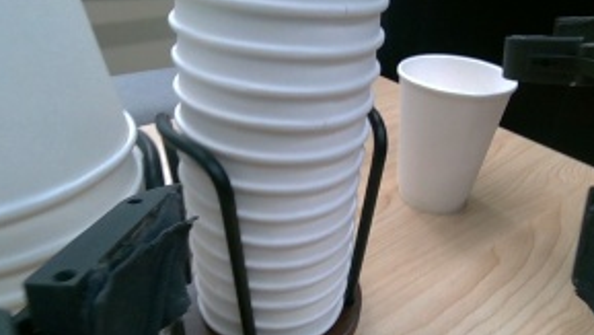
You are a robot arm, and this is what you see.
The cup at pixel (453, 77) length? 0.127 m.
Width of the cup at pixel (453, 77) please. 0.069 m.
